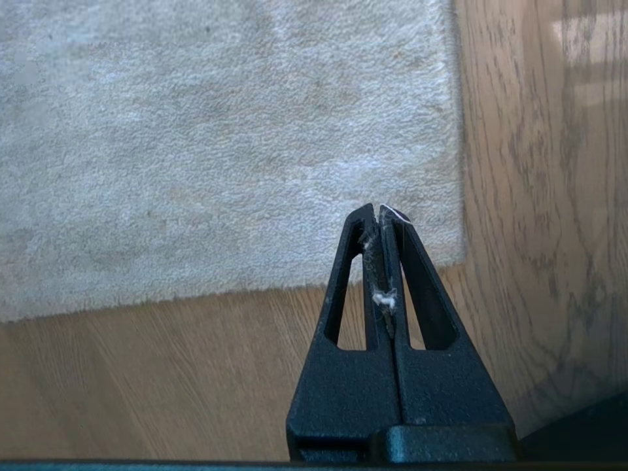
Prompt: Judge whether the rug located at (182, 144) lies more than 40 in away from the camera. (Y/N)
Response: N

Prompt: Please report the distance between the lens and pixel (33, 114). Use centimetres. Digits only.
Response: 47.4

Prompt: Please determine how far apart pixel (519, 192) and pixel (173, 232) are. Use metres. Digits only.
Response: 0.376

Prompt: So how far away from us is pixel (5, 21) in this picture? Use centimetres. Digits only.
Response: 44.3

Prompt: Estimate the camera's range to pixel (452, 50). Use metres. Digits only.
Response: 0.379

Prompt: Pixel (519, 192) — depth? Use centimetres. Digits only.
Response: 42.0

